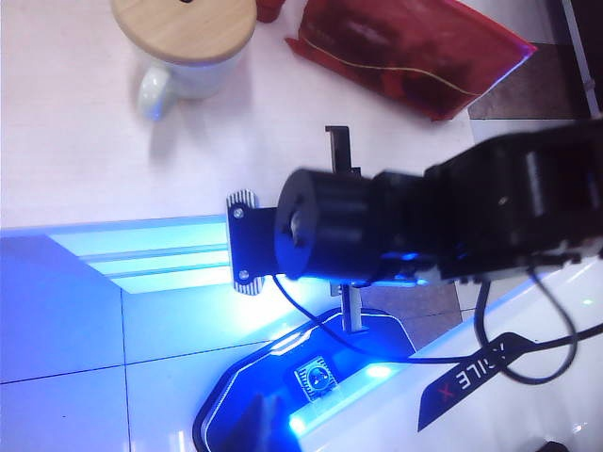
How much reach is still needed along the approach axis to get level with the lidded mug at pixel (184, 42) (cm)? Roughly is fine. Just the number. 27
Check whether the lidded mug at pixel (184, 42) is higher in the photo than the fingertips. yes
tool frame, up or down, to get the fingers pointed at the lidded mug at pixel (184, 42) up
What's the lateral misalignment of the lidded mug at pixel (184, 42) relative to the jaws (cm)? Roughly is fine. left 8
